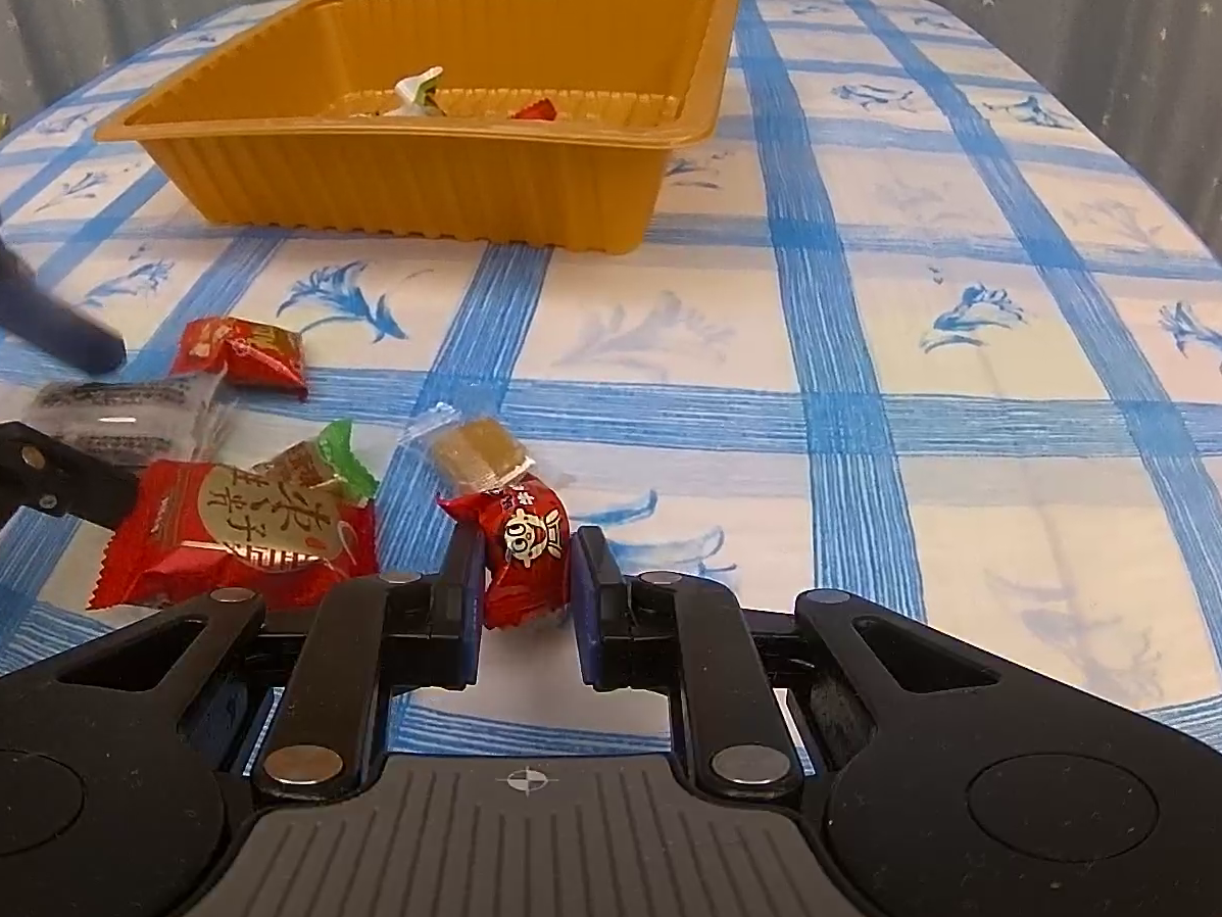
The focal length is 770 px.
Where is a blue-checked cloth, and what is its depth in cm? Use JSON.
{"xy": [905, 348], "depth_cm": 23.3}
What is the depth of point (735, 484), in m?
0.198
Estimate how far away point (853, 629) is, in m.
0.078
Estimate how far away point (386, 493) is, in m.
0.206
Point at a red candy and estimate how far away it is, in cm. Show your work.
Pixel: (519, 519)
Opposite edges: (496, 490), (540, 614)
Span in pixels = sqrt((540 - 496)^2 + (614 - 490)^2) = 132 px
True span: about 2.5 cm
Distance = focal length * true span / span in pixels = 770 * 2.5 / 132 = 14.6 cm
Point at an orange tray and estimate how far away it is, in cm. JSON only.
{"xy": [263, 132], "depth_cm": 26.9}
